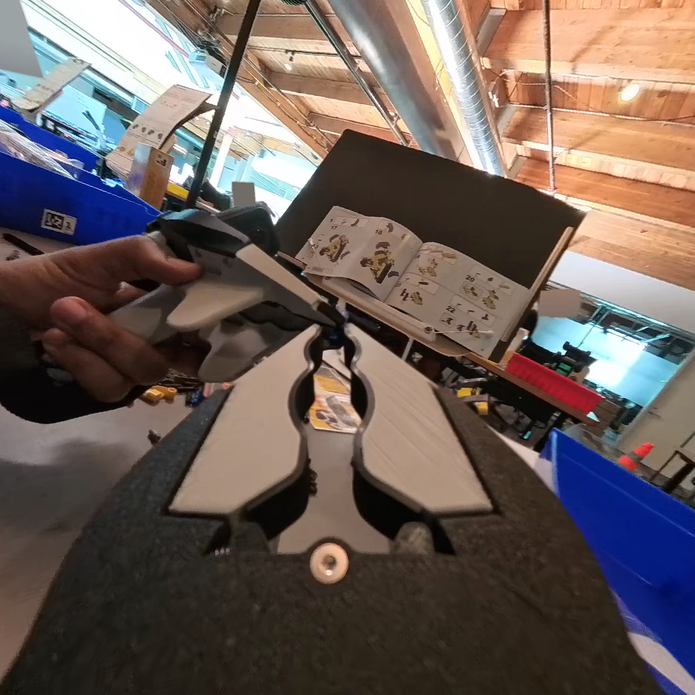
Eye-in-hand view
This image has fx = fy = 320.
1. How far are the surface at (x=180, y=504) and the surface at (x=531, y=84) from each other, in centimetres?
508.4 cm
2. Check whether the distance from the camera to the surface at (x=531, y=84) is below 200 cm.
no
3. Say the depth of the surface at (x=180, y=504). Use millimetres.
63 mm
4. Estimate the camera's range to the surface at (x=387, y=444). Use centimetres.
7.8 cm
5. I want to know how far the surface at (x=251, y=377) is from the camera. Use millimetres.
100 mm
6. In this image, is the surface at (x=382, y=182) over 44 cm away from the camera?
yes
